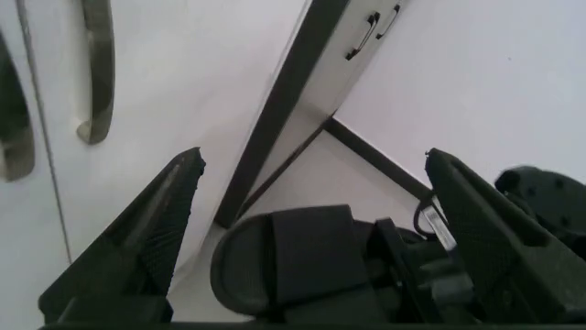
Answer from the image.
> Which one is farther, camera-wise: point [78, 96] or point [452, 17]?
Point [452, 17].
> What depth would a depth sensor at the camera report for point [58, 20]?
16.1 centimeters.
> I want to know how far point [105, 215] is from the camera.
26.8 centimeters.
